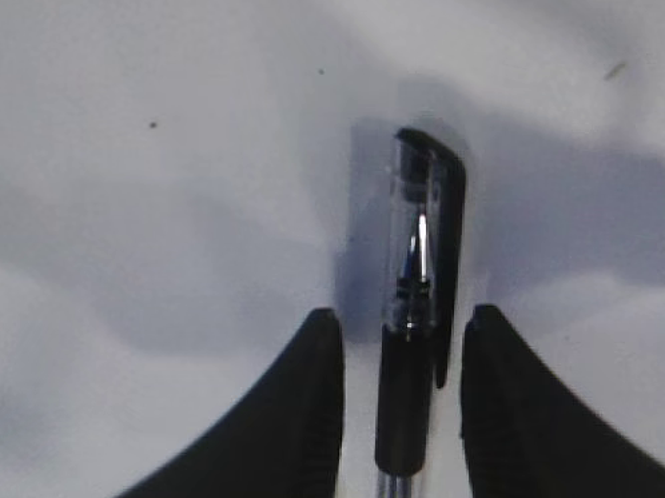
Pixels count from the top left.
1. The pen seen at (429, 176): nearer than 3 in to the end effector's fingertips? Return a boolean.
True
